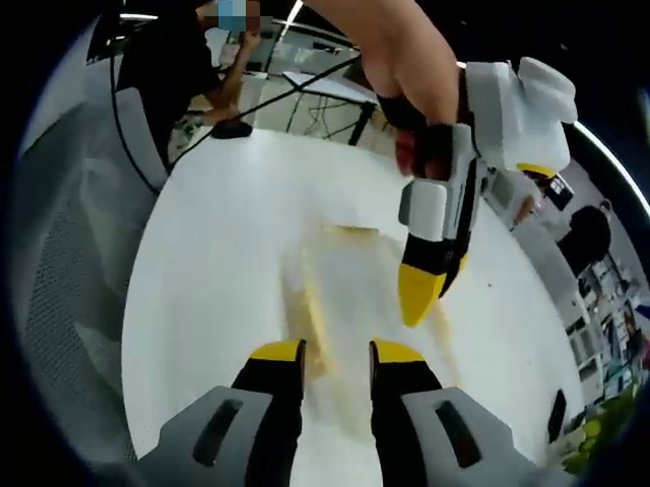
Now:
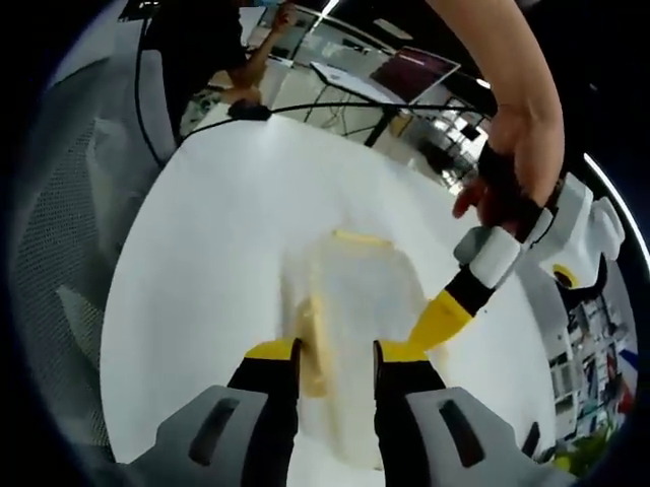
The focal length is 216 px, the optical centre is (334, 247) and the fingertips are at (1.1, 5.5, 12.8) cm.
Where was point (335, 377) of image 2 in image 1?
[335, 357]
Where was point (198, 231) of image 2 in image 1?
[198, 248]
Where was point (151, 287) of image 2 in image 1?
[161, 305]
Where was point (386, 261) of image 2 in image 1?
[373, 247]
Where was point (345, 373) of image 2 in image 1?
[347, 357]
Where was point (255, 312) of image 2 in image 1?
[258, 313]
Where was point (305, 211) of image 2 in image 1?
[294, 214]
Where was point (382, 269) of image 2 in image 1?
[370, 255]
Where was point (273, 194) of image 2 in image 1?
[263, 203]
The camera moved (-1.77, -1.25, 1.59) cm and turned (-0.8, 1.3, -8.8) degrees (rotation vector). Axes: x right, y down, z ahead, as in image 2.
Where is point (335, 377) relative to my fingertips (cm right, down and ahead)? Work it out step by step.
Match in image 1: (335, 357)
Lens distortion: too large to triangulate
Depth ≈ 17.0 cm
Right of the camera ≈ 0.1 cm
Down from the camera ≈ 11.9 cm
From the fingertips = (right, down, depth) - fingertips = (0.1, 11.9, 17.0) - (1.1, 5.5, 12.8) = (-1.0, 6.4, 4.2) cm
Between the fingers? no
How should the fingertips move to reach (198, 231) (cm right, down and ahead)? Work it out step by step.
Match in image 1: (198, 248)
Lens distortion: too large to triangulate
Depth ≈ 19.1 cm
Right of the camera ≈ -14.1 cm
Down from the camera ≈ -1.6 cm
From the fingertips = (right, down, depth) - fingertips = (-14.1, -1.6, 19.1) - (1.1, 5.5, 12.8) = (-15.2, -7.1, 6.3) cm
Between the fingers? no
